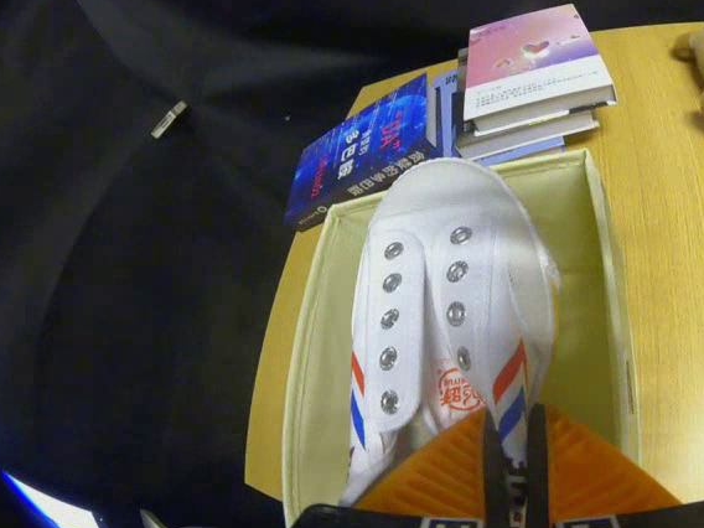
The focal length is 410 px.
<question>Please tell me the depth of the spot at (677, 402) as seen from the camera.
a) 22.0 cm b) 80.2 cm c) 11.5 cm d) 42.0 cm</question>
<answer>a</answer>
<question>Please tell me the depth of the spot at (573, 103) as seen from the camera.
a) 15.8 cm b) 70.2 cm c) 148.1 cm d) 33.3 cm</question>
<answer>d</answer>
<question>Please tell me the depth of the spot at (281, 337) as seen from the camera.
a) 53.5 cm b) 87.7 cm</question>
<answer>a</answer>
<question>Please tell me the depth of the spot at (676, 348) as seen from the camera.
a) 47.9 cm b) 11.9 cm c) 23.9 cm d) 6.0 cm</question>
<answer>c</answer>
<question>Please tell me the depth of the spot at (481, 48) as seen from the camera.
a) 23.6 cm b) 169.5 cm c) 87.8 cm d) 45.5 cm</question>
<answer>d</answer>
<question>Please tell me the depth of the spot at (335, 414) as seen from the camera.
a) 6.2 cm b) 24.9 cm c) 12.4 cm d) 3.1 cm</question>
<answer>b</answer>
